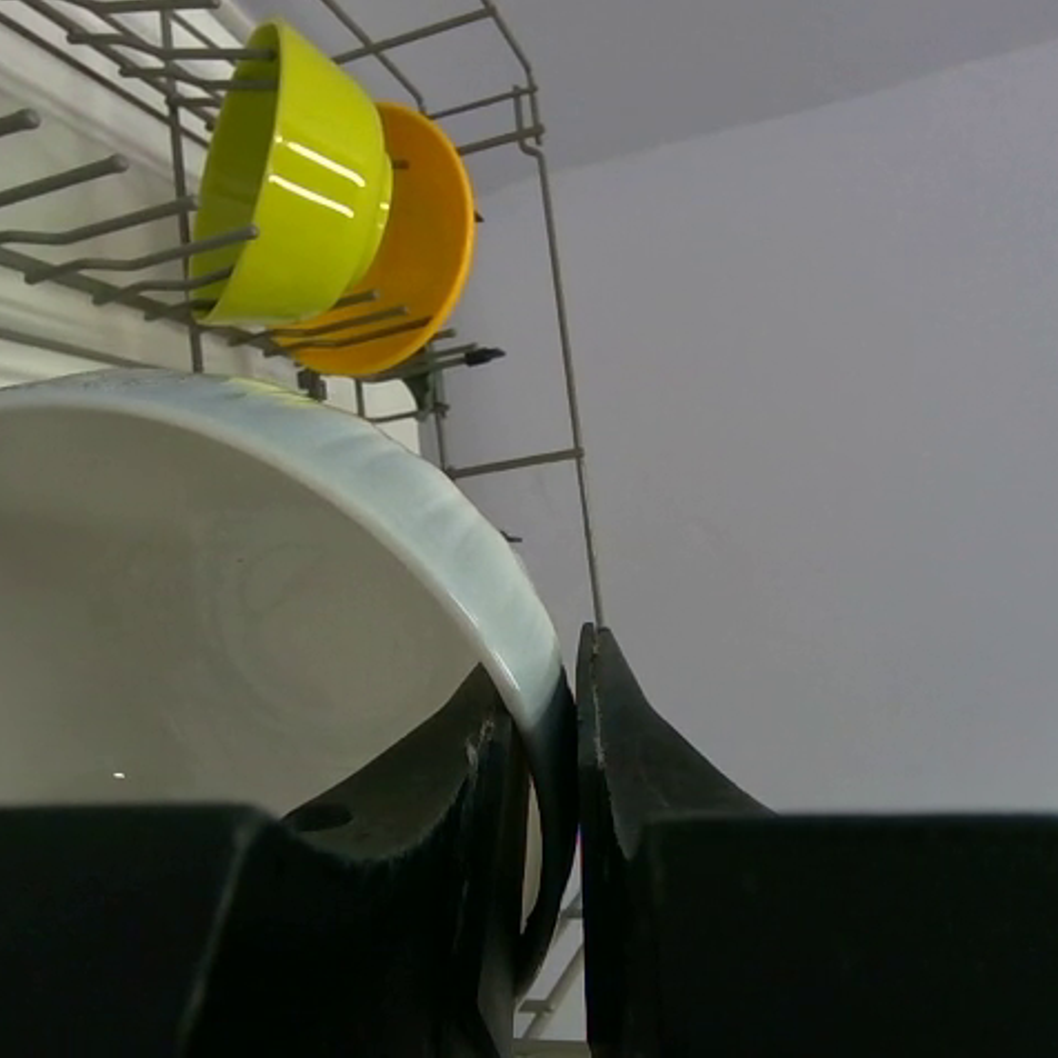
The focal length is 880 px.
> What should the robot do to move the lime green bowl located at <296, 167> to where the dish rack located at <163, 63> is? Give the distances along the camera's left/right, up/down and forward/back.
9.1 cm left, 8.6 cm up, 9.2 cm forward
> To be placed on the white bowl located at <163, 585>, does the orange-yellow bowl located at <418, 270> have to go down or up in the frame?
down
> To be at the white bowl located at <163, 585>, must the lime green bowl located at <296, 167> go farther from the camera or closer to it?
closer
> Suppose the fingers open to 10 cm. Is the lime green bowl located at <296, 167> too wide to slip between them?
no
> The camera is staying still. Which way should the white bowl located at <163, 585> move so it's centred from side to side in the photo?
right
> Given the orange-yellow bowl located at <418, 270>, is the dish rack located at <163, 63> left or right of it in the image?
left
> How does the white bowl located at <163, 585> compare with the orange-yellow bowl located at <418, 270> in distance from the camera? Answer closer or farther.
closer
